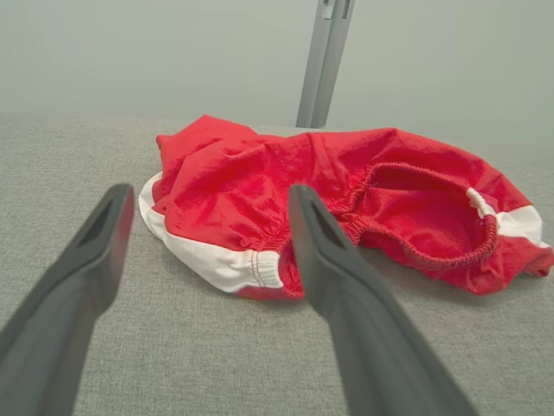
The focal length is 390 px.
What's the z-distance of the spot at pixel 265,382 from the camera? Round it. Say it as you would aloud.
Twenty-two centimetres.
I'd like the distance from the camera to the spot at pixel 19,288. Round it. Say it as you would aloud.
Twenty-three centimetres.
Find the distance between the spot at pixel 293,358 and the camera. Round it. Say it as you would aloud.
Twenty-four centimetres.
